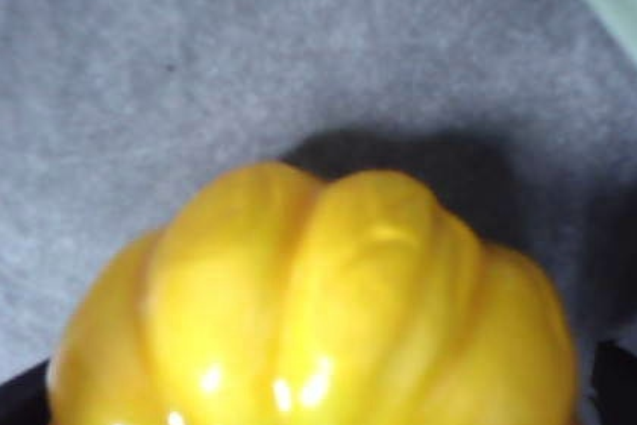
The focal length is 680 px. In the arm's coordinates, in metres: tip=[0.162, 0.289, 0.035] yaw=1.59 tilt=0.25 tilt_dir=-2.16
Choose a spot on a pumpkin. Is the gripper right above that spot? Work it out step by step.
Pumpkin: at (320, 358)
Where the gripper would land: (345, 367)
Gap right in the image ≈ 0.004 m
Gap up in the image ≈ 0.021 m
Image right, in the arm's axes = (cos(yaw), sin(yaw)) = (cos(1.59), sin(1.59)) = (-0.019, 1.000)
Image up, in the arm's axes = (-sin(yaw), cos(yaw)) = (-1.000, -0.019)
Move = gap right × image right + gap up × image up = 0.004 × (-0.019, 1.000) + 0.021 × (-1.000, -0.019) = (-0.021, 0.004) m
Goal = tip + move = (0.162, 0.289) + (-0.021, 0.004) = (0.141, 0.293) m
Distance to move = √((-0.021)² + 0.004²) = 0.021 m
Lined up (within 0.02 m)? 0.021 ≥ 0.02, so no
